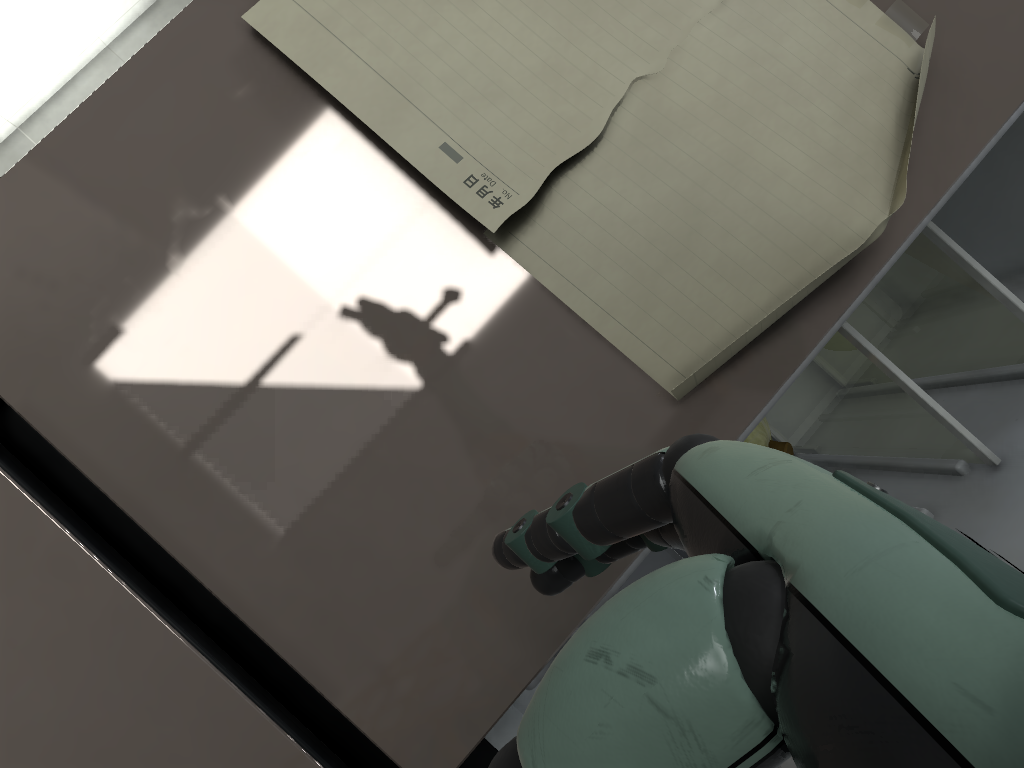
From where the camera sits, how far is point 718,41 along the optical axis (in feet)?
0.930

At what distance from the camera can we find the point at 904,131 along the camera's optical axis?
11.09 inches

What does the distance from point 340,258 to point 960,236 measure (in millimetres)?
804

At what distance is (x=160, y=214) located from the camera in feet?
0.892

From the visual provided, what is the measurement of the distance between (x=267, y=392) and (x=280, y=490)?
0.138ft

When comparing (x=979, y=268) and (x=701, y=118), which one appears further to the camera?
(x=979, y=268)

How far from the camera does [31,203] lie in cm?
26.9

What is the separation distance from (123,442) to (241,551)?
6.8 cm

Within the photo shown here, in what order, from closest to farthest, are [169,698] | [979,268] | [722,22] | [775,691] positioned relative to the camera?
[775,691]
[169,698]
[722,22]
[979,268]

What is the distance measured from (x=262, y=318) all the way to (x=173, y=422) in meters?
0.057

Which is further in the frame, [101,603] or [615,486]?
[101,603]

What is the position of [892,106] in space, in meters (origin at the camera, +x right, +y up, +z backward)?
(0.174, 0.127, -0.285)

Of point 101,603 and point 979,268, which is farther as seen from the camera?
point 979,268

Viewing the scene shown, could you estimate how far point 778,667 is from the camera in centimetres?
6.5

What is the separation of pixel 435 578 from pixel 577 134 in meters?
0.201

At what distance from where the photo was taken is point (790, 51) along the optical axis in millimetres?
284

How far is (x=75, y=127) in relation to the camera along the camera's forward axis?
273 millimetres

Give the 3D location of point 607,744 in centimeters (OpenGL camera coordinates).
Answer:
(1.1, -4.1, -7.2)

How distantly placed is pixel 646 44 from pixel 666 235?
0.296ft

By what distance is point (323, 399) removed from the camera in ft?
0.882

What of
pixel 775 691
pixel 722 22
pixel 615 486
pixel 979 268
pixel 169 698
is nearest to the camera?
pixel 775 691

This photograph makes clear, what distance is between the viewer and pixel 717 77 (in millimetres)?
279

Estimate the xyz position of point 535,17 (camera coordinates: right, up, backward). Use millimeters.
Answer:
(11, 166, -284)
